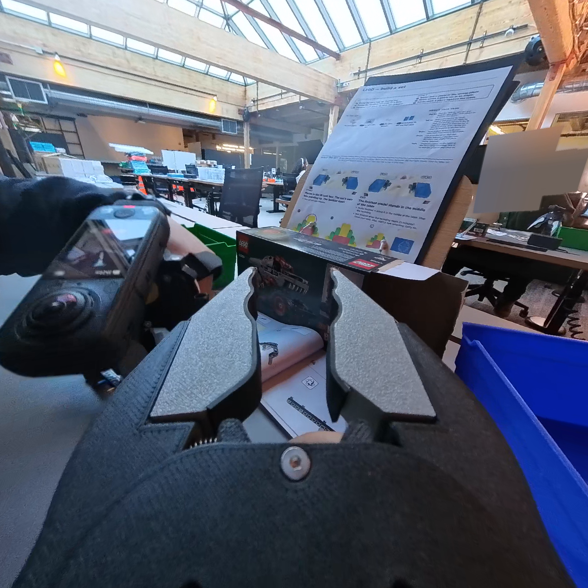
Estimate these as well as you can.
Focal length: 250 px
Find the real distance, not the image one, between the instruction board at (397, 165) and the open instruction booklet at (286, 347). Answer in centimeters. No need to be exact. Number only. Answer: 37
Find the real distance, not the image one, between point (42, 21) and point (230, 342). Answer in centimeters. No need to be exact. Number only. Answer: 821
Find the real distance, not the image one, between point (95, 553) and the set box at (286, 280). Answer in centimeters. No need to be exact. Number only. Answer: 35
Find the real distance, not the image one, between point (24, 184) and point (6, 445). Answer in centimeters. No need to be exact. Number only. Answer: 23
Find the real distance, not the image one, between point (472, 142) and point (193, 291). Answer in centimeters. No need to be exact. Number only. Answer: 47
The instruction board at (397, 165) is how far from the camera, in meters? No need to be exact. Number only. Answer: 0.44
